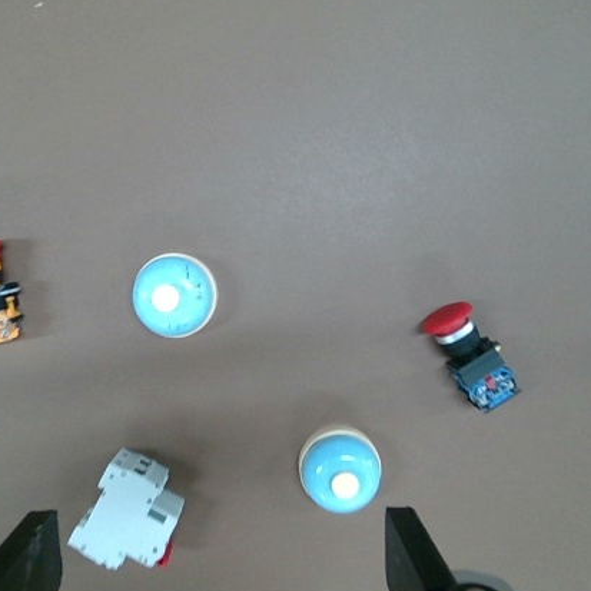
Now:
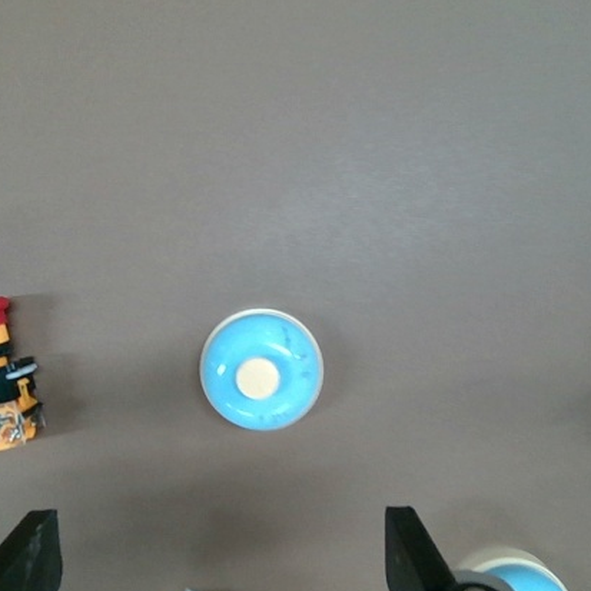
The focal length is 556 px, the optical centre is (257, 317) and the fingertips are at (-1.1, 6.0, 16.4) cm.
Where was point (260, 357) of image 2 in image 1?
[168, 285]
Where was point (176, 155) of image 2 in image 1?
[121, 143]
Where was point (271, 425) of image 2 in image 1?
[176, 332]
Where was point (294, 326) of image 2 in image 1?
[194, 266]
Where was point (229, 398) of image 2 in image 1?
[148, 313]
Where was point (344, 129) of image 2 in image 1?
[239, 129]
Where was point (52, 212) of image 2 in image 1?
[32, 180]
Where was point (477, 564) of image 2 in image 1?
[320, 434]
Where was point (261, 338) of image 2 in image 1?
[169, 272]
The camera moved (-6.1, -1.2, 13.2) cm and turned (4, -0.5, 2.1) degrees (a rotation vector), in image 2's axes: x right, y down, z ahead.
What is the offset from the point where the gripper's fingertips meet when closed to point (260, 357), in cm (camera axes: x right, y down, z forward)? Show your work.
Match in image 1: (168, 285)
Lens distortion: small
Without the rotation = (168, 285) rotated by (-4, 0.5, -2.1) degrees = (173, 327)
Disparity in x = 173 - 260 = -87 px
Pixels from centre = 173 - 257 = -84 px
Depth = (focal length · move right - pixels from centre · move ahead) / disparity = (556 · (-6.1) - (-84) · 13.2) / (-87) = (-3391.6 - (-1108.8)) / (-87) = -2282.8 / (-87) = 26.2 cm
Right of the camera = (x - centre x) · depth / focal length = (260 - 257) · 26.2 / 556 = 0.1 cm
Down from the camera = (y - centre y) · depth / focal length = (357 - 317) · 26.2 / 556 = 1.9 cm
From the fingertips = (right, down, depth) - fingertips = (0.1, 1.9, 26.2) - (-1.1, 6.0, 16.4) = (1.2, -4.1, 9.8) cm
If I closed now, would that point be between the fingertips? no
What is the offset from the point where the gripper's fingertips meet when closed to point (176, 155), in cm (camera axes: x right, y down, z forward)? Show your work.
Match in image 1: (121, 143)
Lens distortion: small
Without the rotation = (121, 143) rotated by (-4, 0.5, -2.1) degrees = (123, 190)
Disparity in x = 123 - 176 = -53 px
Pixels from centre = 123 - 257 = -134 px
Depth = (focal length · move right - pixels from centre · move ahead) / disparity = (556 · (-6.1) - (-134) · 13.2) / (-53) = (-3391.6 - (-1768.8)) / (-53) = -1622.8 / (-53) = 30.6 cm
Right of the camera = (x - centre x) · depth / focal length = (176 - 257) · 30.6 / 556 = -4.5 cm
Down from the camera = (y - centre y) · depth / focal length = (155 - 317) · 30.6 / 556 = -8.9 cm
From the fingertips = (right, down, depth) - fingertips = (-4.5, -8.9, 30.6) - (-1.1, 6.0, 16.4) = (-3.4, -14.9, 14.2) cm
If I closed now, would that point be between the fingertips? no
